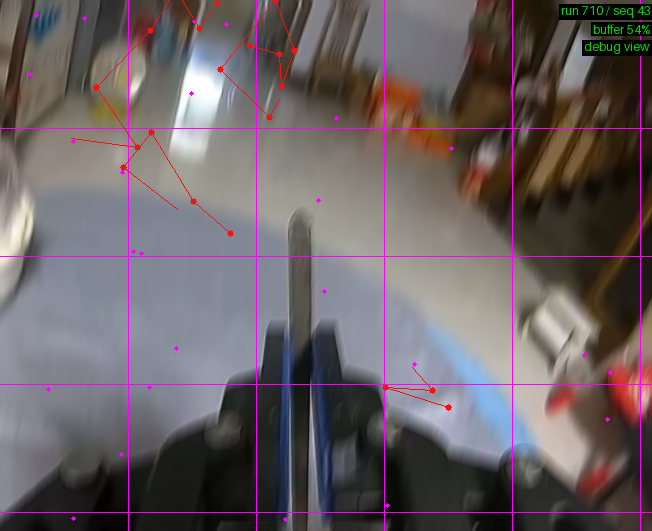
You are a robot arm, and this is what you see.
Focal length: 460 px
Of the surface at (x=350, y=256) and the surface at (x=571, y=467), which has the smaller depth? the surface at (x=571, y=467)
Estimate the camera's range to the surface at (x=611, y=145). ~2.84 metres
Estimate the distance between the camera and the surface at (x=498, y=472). ~0.07 metres
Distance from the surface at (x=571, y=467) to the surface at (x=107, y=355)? ~1.53 metres
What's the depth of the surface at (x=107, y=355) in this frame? ~0.39 metres
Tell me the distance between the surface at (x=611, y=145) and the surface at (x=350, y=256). ~2.39 metres
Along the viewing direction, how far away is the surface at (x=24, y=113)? ~1.63 metres
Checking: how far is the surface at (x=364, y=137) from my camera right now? ~3.58 metres
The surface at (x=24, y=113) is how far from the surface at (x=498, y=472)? ~2.19 metres
